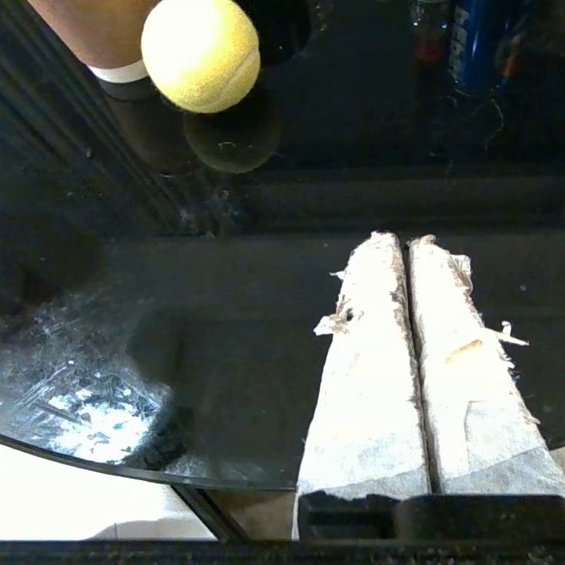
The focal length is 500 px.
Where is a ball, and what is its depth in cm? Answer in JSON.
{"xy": [201, 52], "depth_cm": 27.1}
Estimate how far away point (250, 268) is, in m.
0.27
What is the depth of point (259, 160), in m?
0.30
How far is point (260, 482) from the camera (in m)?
0.23
